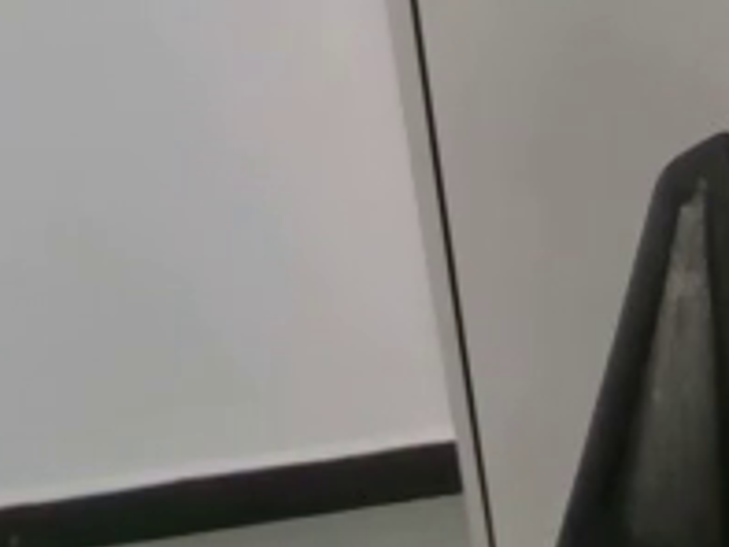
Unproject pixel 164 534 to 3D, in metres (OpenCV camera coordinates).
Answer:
(-0.178, 0.245, 1.215)

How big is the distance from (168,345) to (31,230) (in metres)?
0.155

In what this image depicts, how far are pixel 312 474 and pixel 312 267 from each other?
0.839 feet

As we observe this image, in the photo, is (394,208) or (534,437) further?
(394,208)

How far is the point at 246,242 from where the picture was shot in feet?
3.227

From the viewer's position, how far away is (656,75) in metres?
0.519

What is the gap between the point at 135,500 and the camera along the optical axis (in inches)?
46.57

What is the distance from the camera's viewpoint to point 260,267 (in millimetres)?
1003

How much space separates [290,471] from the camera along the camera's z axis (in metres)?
1.167

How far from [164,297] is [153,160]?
0.139 meters

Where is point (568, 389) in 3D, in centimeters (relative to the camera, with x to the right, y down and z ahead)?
(11.3, 6.5, 66.0)

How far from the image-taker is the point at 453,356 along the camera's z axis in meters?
0.621

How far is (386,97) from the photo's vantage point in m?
0.893

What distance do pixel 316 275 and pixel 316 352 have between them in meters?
0.091

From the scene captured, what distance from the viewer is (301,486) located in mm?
1183

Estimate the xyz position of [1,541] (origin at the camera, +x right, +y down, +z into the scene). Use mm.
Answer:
(-319, 244, 1212)

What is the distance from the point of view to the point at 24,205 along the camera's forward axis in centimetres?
95.4

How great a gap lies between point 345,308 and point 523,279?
1.482ft

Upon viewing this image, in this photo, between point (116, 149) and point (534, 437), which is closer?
point (534, 437)

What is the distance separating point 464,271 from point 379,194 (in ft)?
1.215
